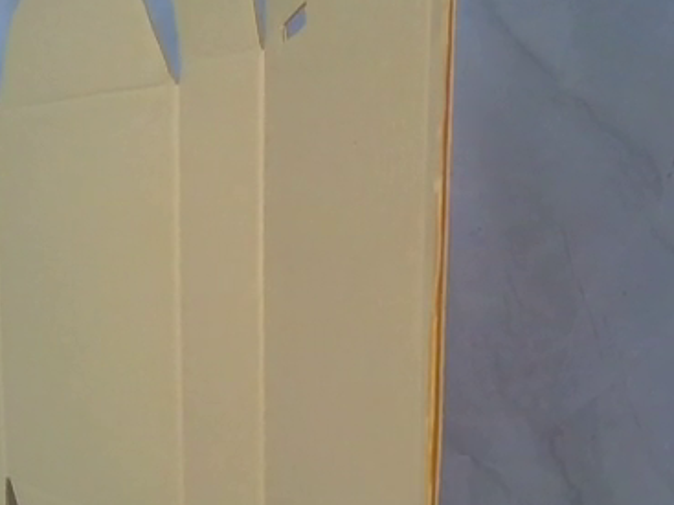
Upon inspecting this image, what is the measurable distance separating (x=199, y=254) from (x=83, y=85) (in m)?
0.079

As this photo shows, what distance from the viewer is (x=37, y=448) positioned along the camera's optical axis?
10.87 inches

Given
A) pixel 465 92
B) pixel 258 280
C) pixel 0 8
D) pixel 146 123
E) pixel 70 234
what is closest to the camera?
pixel 258 280

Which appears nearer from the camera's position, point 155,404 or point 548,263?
point 155,404

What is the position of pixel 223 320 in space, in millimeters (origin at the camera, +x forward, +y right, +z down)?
(205, -31, 19)

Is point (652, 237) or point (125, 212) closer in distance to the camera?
point (125, 212)

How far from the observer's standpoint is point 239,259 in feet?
0.651

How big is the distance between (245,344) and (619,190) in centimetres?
22.9

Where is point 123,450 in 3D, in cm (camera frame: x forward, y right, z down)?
(24.4, -7.1, 6.6)

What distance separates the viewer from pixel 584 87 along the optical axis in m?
0.367

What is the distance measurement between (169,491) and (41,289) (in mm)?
91

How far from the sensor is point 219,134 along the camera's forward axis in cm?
20.5

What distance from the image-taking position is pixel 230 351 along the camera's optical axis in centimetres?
20.3

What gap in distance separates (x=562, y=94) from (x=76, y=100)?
0.232 meters

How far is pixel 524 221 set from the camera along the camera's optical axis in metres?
0.342

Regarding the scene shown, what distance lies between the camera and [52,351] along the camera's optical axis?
0.267 metres

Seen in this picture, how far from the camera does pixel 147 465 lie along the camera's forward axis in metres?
0.236
